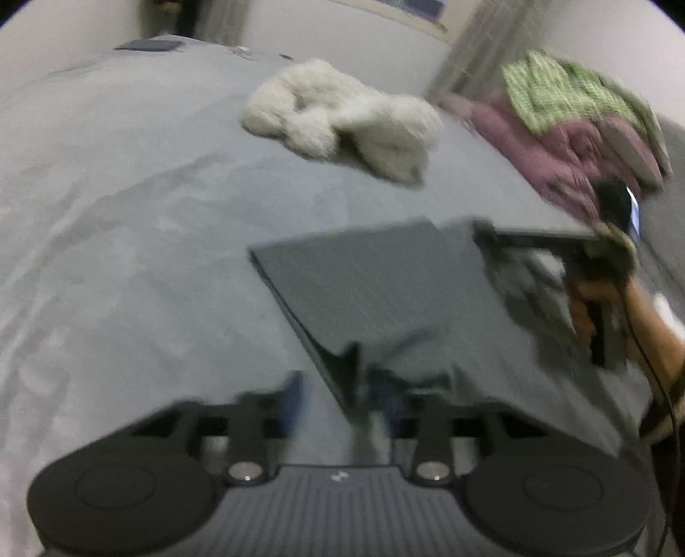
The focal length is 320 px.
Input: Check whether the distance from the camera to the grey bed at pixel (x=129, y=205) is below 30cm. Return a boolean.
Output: True
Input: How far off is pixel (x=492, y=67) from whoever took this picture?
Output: 160.0cm.
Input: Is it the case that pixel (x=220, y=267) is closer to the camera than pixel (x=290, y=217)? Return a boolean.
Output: True
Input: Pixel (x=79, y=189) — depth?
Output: 20.4cm.
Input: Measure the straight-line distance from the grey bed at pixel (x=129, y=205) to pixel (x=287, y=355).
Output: 18.2cm.
